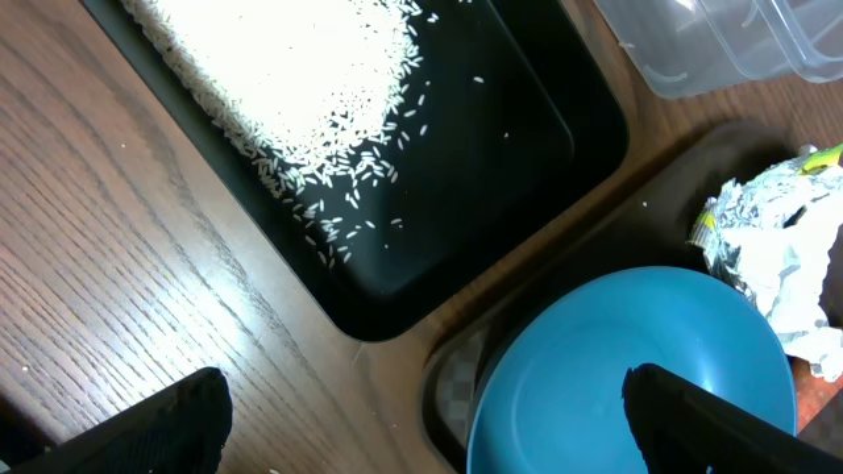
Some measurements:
Give the horizontal offset in the image from the fingertips to the black tray at pixel (522, 145). Roughly is fine. Answer in a sentence. -> The TCP must translate sideways to align with the black tray at pixel (522, 145), by 6 cm to the right.
how far do the fingers have to go forward to get to the black tray at pixel (522, 145)
Roughly is fine. Answer in a sentence. -> The approach-axis offset between the TCP and the black tray at pixel (522, 145) is 18 cm.
